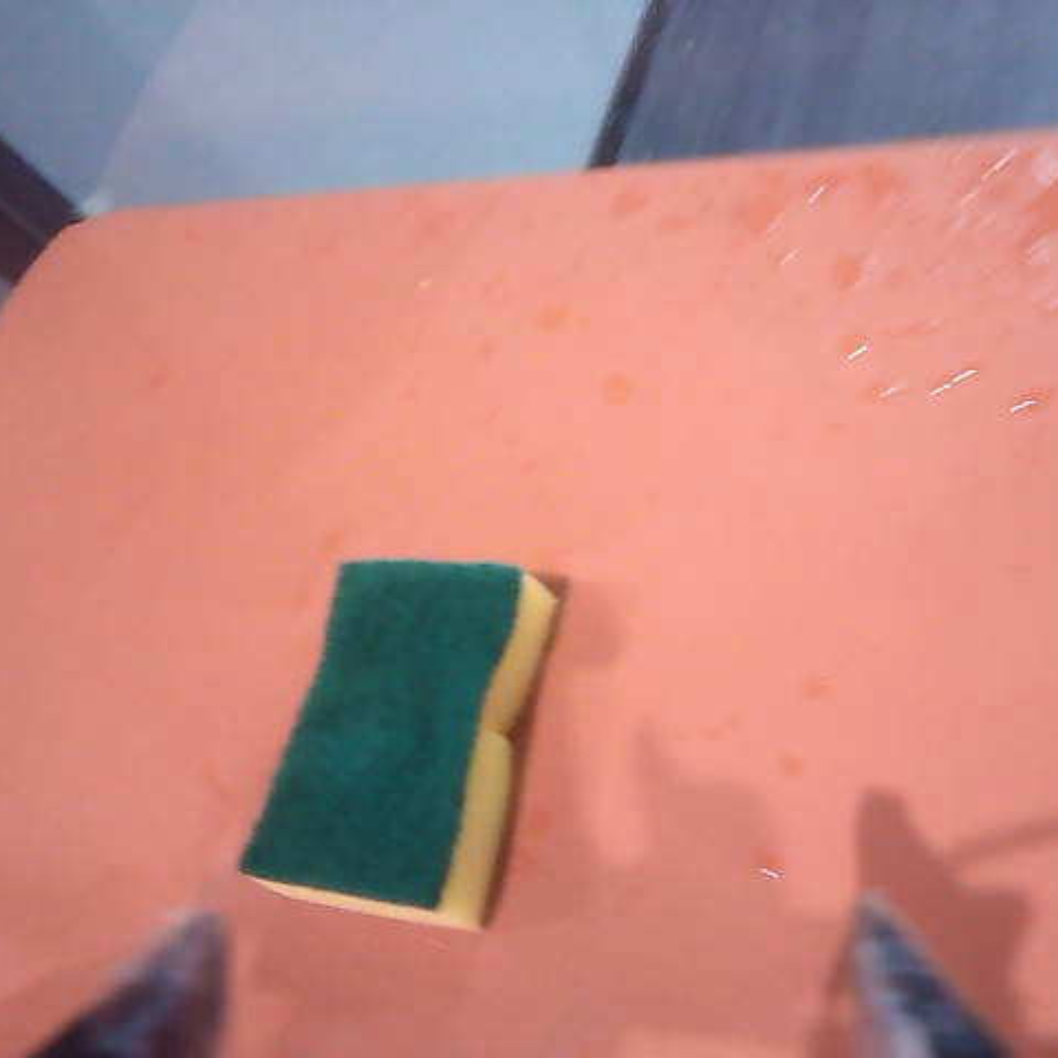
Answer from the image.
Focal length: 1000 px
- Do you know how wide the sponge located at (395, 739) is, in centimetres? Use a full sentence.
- The sponge located at (395, 739) is roughly 6.9 cm across.
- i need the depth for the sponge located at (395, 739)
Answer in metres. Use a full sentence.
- The depth of the sponge located at (395, 739) is 0.300 m.
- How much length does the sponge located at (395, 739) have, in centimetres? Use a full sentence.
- In real life, the sponge located at (395, 739) is about 10.4 cm long.
